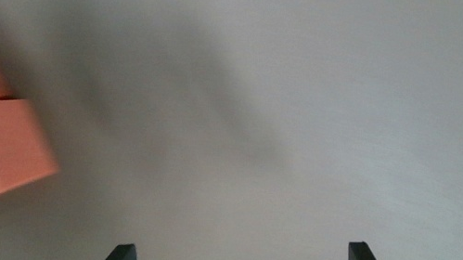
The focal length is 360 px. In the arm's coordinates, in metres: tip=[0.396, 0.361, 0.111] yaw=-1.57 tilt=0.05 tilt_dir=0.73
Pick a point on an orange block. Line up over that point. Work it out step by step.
Orange block: at (10, 156)
Where the gripper would land: (257, 181)
Gap right in the image ≈ -0.169 m
Gap up in the image ≈ 0.028 m
Image right, in the arm's axes = (cos(yaw), sin(yaw)) = (cos(-1.57), sin(-1.57)) = (0.001, -1.000)
Image up, in the arm's axes = (-sin(yaw), cos(yaw)) = (1.000, 0.001)
Move = gap right * image right + gap up * image up = -0.169 * (0.001, -1.000) + 0.028 * (1.000, 0.001) = (0.028, 0.169) m
Target = tip + move = (0.396, 0.361) + (0.028, 0.169) = (0.424, 0.530) m
Distance to move = sqrt(0.028^2 + 0.169^2) = 0.171 m
Lined up before moving (within 0.02 m)? 0.171 >= 0.02, so no
